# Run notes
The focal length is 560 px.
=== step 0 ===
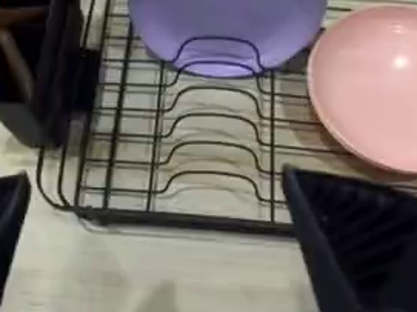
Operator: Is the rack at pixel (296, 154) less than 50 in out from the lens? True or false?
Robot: true
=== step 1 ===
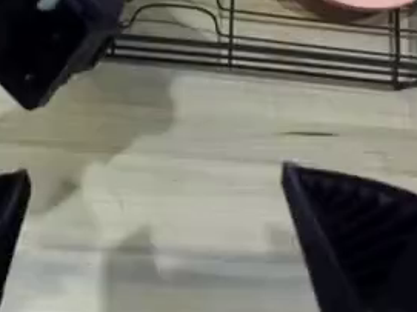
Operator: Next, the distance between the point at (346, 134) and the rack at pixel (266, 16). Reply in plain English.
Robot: 5.4 in
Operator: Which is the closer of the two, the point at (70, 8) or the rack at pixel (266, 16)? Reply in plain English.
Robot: The point at (70, 8) is the nearer one.
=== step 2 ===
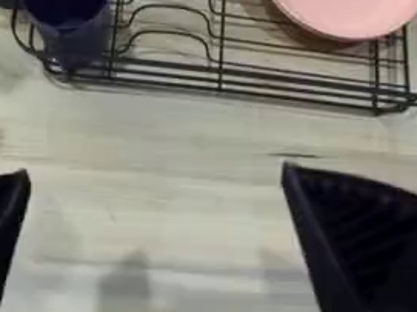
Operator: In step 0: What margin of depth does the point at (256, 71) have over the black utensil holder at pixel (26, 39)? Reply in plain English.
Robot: Close to 4.0 in.
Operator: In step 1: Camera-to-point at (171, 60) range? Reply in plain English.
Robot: It's about 20.8 in away.
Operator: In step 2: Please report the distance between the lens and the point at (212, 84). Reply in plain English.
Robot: 22.3 in from the camera.
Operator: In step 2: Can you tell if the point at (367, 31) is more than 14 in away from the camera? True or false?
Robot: true
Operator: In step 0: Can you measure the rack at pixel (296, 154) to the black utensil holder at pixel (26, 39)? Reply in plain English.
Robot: Estimated: 10.4 in.
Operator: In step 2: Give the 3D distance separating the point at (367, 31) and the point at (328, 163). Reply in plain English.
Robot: About 5.4 in apart.
